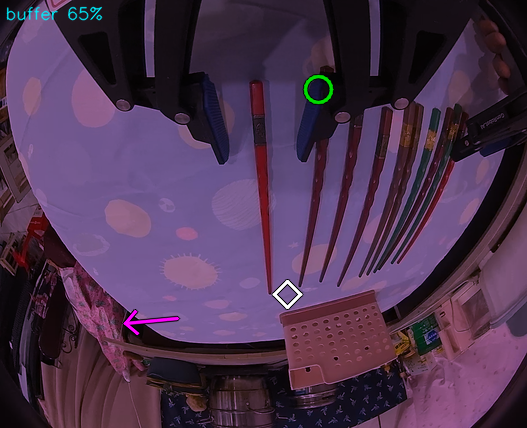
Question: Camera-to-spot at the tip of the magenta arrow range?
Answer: 626 mm

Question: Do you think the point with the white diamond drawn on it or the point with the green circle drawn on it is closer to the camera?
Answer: The point with the green circle drawn on it

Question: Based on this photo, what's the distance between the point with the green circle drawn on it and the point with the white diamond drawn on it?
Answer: 256 mm

